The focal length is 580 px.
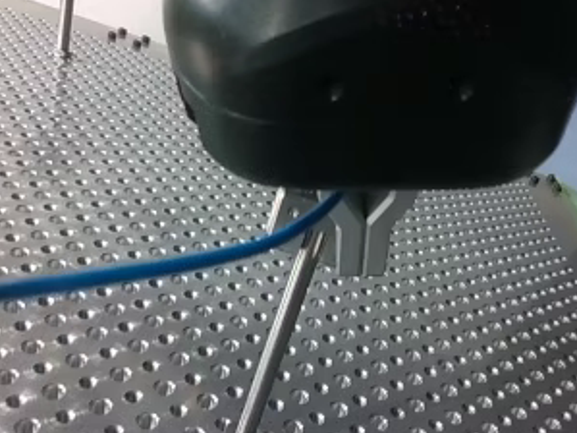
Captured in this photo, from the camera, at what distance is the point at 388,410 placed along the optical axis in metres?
0.286

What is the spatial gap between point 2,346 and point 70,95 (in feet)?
1.026

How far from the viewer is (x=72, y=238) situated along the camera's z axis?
1.114 feet

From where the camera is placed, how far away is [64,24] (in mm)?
588

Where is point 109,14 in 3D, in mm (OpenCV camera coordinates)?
(-326, -367, 1101)

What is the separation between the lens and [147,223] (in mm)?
377

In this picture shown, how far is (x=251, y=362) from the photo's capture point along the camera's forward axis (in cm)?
29.1

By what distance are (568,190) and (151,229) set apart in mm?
564

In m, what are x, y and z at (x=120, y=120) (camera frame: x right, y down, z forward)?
(-0.141, -0.080, 0.506)

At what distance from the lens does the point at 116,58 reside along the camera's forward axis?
64.3cm

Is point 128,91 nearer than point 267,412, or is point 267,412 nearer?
point 267,412

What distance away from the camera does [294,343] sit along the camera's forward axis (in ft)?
1.026

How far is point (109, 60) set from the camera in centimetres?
63.1

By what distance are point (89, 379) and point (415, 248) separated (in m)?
0.273

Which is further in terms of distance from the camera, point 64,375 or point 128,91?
point 128,91

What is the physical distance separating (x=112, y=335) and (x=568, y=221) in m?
0.505

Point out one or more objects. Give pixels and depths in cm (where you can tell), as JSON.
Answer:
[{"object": "thin blue cable", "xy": [97, 275]}, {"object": "slim metal post", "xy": [282, 333], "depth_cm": 20.9}]
